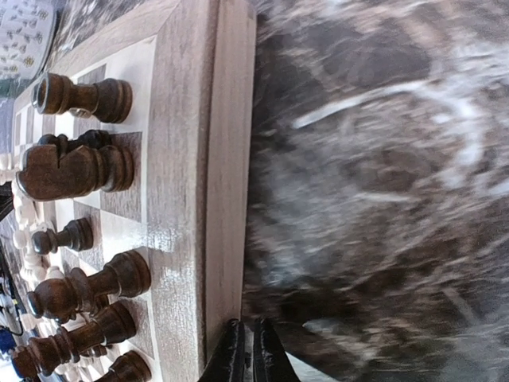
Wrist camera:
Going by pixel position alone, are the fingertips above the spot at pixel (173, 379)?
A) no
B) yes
B)
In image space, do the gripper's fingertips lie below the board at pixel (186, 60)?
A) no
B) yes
B)
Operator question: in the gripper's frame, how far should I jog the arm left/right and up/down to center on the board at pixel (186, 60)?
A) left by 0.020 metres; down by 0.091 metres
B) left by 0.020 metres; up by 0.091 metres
B)
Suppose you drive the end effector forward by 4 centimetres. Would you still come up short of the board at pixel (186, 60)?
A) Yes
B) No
B)
